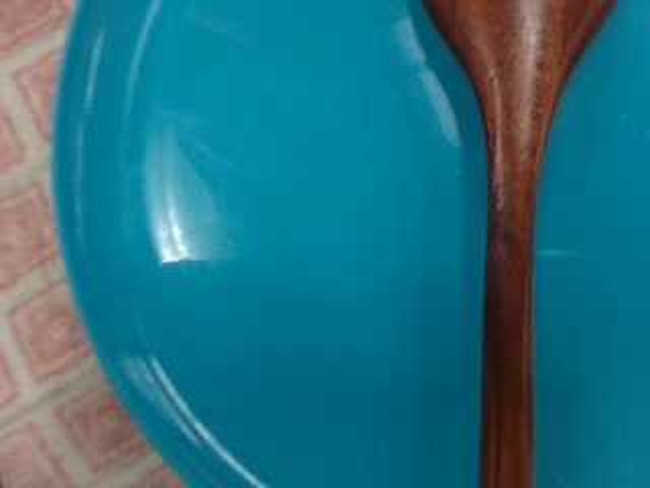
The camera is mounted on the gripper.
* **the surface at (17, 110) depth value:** 14cm
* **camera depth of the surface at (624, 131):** 12cm
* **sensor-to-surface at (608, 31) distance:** 12cm
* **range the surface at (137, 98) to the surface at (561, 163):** 9cm
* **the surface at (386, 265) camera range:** 12cm
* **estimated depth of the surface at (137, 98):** 12cm
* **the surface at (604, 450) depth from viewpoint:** 12cm
